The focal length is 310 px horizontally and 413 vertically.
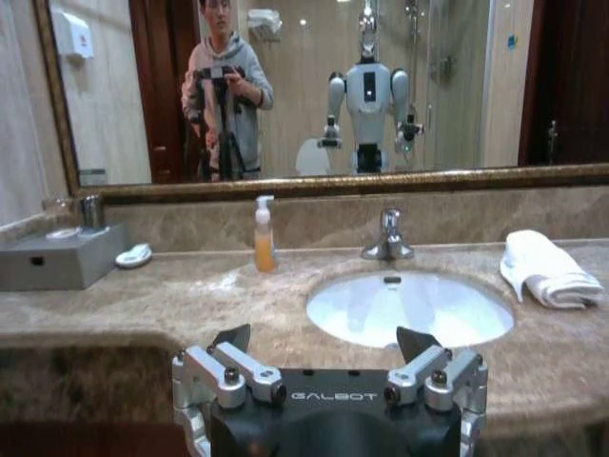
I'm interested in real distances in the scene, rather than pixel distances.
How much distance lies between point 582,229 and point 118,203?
1.259 m

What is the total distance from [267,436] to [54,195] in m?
1.086

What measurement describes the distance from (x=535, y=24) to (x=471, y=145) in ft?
2.345

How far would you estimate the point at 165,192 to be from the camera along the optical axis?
85.7 centimetres

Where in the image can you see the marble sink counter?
(143, 304)

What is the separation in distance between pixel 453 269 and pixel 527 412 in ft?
1.169

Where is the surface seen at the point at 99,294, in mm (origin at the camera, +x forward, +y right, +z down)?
(703, -482, 111)

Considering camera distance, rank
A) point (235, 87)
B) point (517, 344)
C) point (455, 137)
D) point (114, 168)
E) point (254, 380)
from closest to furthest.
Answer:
point (254, 380)
point (517, 344)
point (114, 168)
point (235, 87)
point (455, 137)

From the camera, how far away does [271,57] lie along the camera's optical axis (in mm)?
2726

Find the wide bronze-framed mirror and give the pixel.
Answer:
[476, 86]

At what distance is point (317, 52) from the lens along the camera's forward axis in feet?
8.831

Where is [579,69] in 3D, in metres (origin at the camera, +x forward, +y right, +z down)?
(1.423, 1.257, -0.557)

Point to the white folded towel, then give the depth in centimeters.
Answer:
(547, 271), 56.1 centimeters

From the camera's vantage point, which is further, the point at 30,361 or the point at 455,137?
the point at 455,137

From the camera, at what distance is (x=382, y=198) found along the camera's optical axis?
0.819m

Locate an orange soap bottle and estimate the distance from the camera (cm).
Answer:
(264,237), 75.3 cm

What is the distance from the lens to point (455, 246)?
81.9 cm

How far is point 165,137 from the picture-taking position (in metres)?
1.938

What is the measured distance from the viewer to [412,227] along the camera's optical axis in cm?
82.5

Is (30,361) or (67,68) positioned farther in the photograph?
(67,68)

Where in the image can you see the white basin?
(409, 310)

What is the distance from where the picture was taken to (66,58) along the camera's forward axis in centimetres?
97.1
